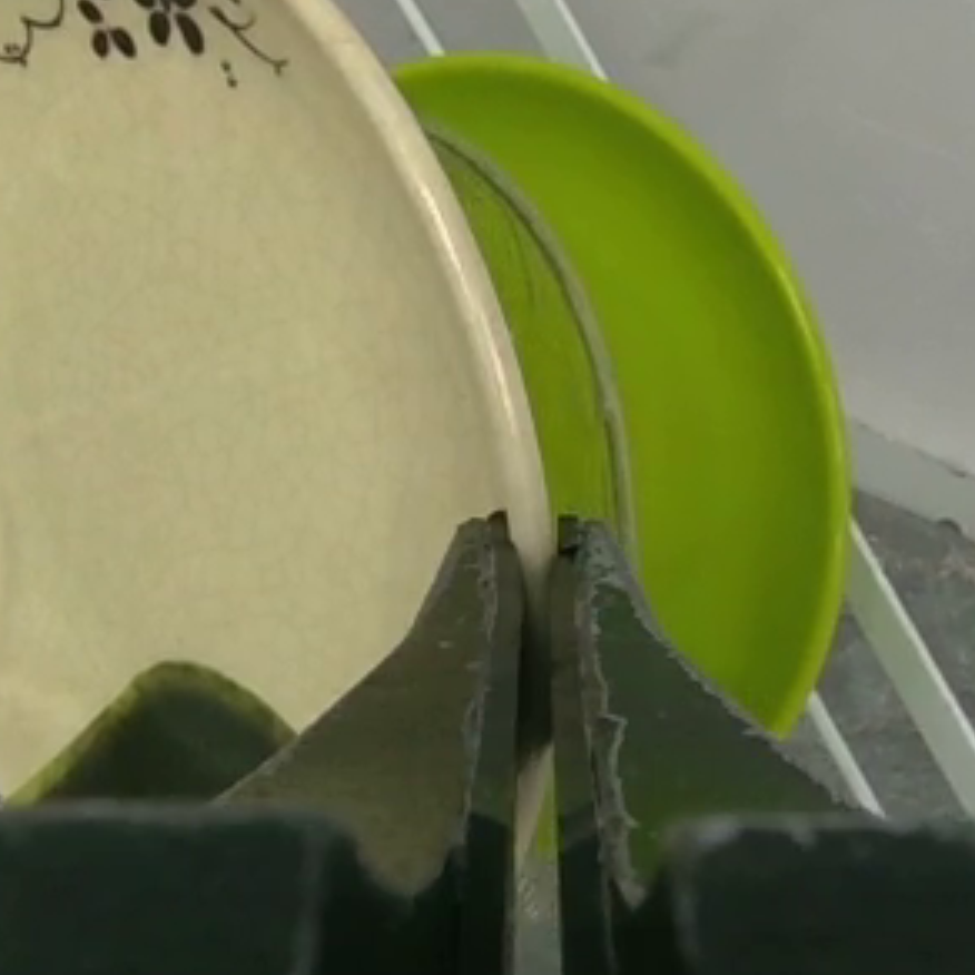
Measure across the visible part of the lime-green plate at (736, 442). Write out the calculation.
Physical size ≈ 10.9 cm
Edge pixels: (541, 62), (824, 652)
Size in pixels = √((824 - 541)² + (652 - 62)²) = 654 px
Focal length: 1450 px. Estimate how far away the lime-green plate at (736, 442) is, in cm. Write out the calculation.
Depth = focal length · physical size / size in pixels = 1450 · 10.9 / 654 = 24.2 cm
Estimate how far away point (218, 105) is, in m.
0.174
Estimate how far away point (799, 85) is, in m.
0.332
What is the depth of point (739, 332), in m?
0.236
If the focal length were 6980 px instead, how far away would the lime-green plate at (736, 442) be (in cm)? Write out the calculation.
Depth = focal length · physical size / size in pixels = 6980 · 10.9 / 654 = 116.3 cm
